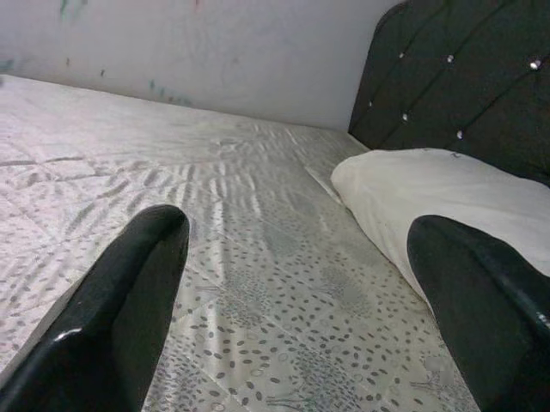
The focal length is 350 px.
the surface at (80, 254)/the surface at (124, 276) farther from lens = surface at (80, 254)
which nearer the surface at (230, 184) or the surface at (78, 180) = surface at (78, 180)
the surface at (259, 253) depth (from camera) (cm) = 50.2
